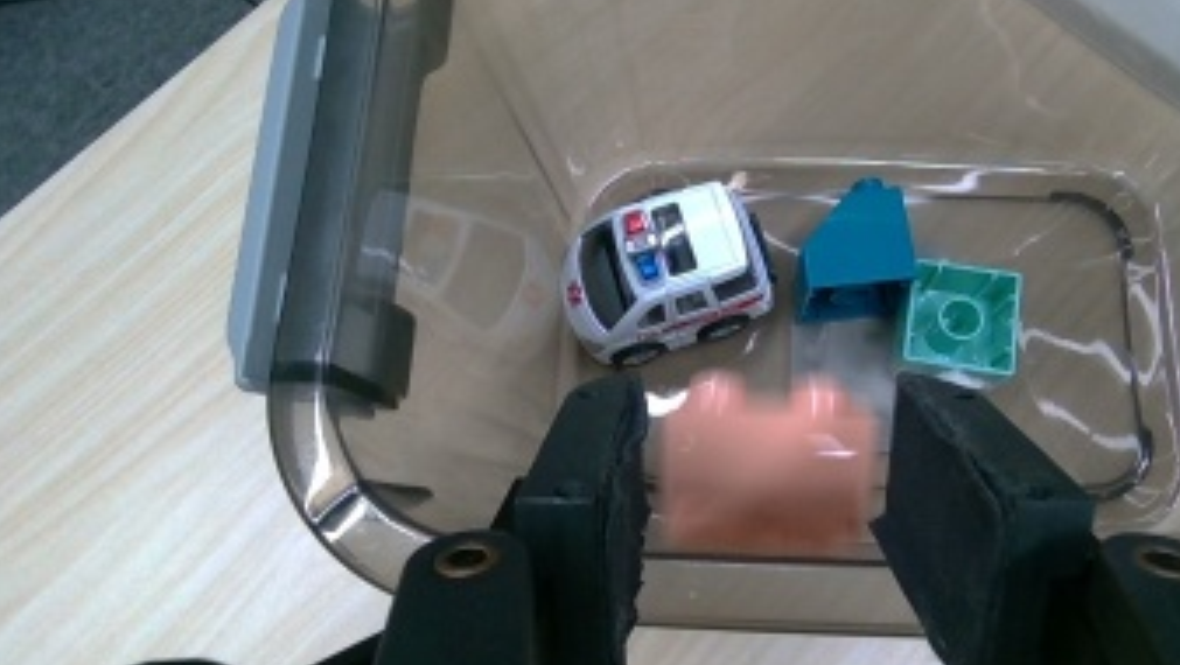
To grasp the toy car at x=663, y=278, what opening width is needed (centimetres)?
6.3
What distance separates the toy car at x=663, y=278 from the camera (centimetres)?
21.2
